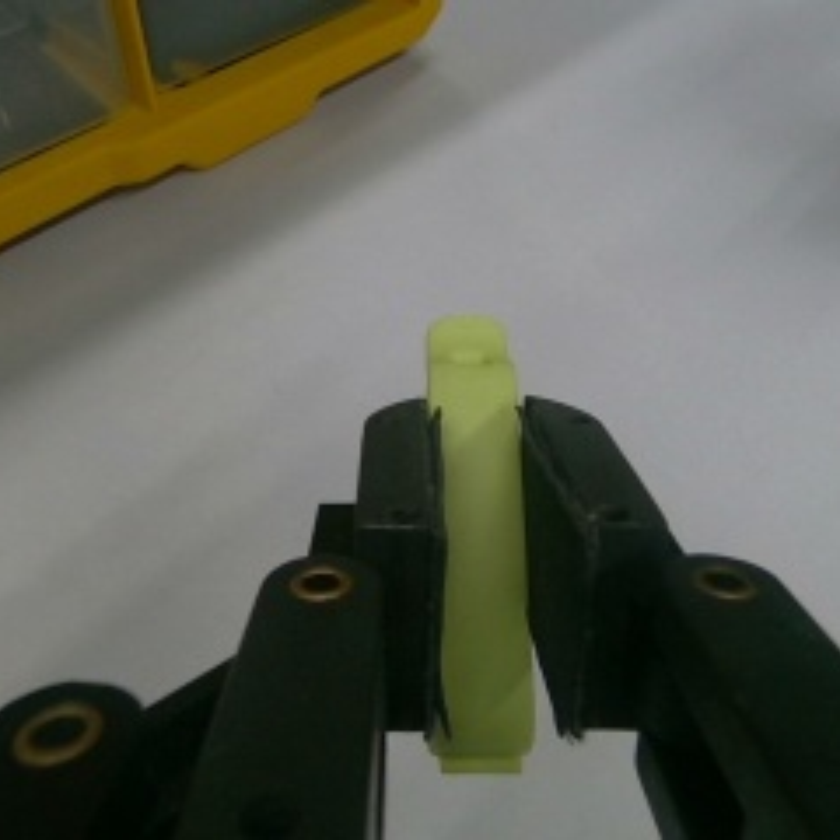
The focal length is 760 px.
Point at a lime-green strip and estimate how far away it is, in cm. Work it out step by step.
Location: (470, 369)
Endpoints: (478, 320), (483, 771)
Size in the image = sqrt((483 - 478)**2 + (771 - 320)**2) = 451 px
Physical size ~ 5.4 cm
Distance from the camera = focal length * physical size / size in the image = 760 * 5.4 / 451 = 9.1 cm
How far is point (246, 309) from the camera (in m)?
0.234
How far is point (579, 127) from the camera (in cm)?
30.2
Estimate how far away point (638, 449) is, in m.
0.217
